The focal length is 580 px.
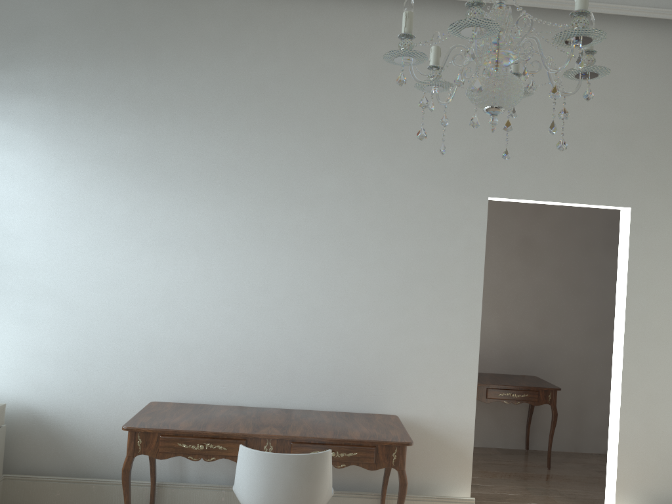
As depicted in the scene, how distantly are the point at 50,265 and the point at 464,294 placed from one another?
2.49 m

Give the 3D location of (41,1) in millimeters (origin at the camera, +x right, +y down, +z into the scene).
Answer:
(-1763, -1500, 3486)

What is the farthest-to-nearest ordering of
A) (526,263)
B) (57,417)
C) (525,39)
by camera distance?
(526,263) > (57,417) > (525,39)

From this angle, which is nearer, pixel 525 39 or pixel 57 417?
pixel 525 39

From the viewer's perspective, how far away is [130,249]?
3.47 metres

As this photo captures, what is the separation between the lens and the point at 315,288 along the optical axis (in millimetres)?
3520

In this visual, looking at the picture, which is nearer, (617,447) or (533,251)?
(617,447)

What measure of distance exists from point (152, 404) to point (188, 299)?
24.7 inches

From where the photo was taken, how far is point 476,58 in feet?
4.61

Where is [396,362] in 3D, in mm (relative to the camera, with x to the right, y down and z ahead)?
(369, 671, 3533)

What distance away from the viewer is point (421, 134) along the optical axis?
1.62 m

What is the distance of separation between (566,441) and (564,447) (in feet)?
0.18

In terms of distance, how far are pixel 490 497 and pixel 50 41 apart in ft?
13.4

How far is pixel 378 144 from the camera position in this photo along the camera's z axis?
356 centimetres

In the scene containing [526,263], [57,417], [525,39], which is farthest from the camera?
[526,263]

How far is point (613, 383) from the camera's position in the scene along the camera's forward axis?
369 centimetres

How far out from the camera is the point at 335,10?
3567 millimetres

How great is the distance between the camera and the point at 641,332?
3.61 m

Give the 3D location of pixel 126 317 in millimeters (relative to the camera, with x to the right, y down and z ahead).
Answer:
(-1243, 388, 3462)

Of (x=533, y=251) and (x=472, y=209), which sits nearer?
(x=472, y=209)

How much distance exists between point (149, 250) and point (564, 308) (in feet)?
12.0

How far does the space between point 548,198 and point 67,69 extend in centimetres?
302

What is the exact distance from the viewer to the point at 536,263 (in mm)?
5240
